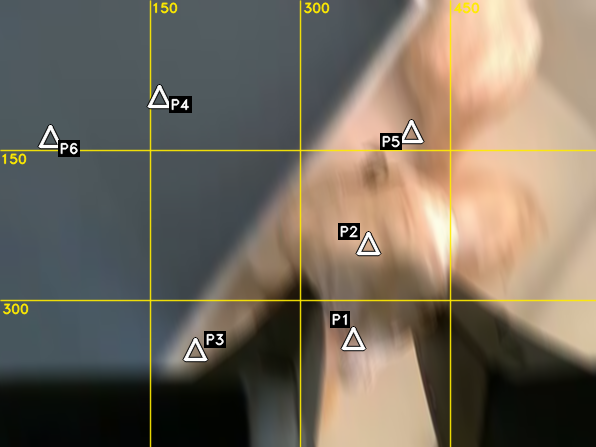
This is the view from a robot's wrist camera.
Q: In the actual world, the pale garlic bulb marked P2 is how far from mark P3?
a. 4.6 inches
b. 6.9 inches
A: a.
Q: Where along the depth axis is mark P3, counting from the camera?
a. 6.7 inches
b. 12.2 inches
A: a.
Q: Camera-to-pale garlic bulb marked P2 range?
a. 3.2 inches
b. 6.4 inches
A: a.
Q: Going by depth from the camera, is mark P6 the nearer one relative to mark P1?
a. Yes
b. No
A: b.
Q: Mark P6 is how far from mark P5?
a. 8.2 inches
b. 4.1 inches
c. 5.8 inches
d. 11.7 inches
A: c.
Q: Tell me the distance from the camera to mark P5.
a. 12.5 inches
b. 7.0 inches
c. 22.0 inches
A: b.
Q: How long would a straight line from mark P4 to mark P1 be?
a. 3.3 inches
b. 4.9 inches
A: b.
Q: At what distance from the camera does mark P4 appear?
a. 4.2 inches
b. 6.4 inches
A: b.
